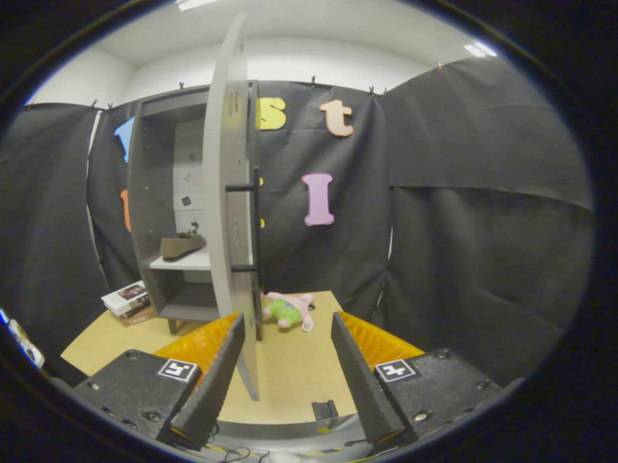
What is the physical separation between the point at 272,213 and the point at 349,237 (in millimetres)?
417

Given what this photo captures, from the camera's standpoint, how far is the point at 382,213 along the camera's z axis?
1.076 m

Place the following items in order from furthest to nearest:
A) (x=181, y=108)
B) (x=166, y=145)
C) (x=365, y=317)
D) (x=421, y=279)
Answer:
1. (x=365, y=317)
2. (x=421, y=279)
3. (x=166, y=145)
4. (x=181, y=108)

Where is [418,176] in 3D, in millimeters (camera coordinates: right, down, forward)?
(528, -303, 887)

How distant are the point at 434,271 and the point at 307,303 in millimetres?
613

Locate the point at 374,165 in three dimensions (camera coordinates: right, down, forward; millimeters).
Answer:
(356, -401, 1037)

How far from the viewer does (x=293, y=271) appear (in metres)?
1.043

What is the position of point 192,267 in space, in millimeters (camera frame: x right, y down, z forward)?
(-346, 123, 552)

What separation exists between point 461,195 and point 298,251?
80.6 cm

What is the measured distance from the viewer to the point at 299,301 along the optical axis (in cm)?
79.5

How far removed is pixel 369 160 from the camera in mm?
1036

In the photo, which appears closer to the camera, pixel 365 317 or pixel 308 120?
pixel 308 120

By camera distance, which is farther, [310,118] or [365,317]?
[365,317]

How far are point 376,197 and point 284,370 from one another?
975mm

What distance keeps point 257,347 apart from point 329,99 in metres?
1.346

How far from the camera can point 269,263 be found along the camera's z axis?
3.297 feet

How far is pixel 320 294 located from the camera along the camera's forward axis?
1.041 metres

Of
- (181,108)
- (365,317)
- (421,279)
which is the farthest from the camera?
(365,317)

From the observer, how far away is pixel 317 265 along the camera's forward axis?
106.7 centimetres

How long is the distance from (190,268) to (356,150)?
0.959m

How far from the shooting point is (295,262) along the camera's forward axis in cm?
103.6

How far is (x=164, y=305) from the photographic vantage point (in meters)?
0.580
